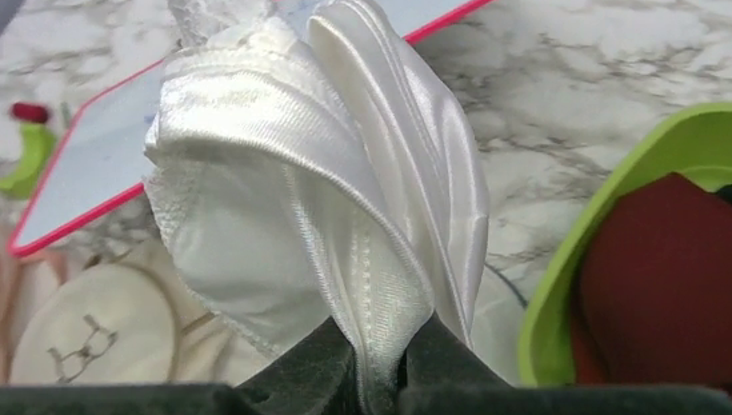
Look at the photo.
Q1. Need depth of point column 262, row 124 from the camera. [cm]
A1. 11.5 cm

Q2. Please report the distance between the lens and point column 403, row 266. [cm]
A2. 11.1 cm

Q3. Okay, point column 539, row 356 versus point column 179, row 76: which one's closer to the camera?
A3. Point column 179, row 76

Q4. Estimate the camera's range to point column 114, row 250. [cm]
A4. 56.5 cm

